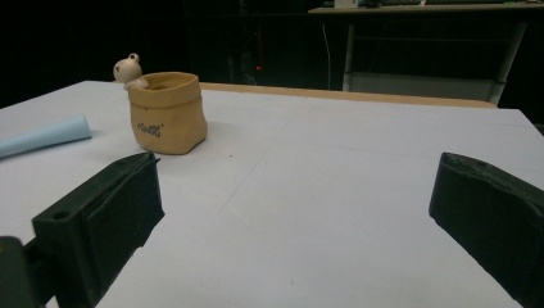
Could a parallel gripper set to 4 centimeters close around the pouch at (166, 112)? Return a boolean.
False

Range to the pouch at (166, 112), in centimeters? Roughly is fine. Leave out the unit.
29

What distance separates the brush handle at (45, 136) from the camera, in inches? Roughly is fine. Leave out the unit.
13

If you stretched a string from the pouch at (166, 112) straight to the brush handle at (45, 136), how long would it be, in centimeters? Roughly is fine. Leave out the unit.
18

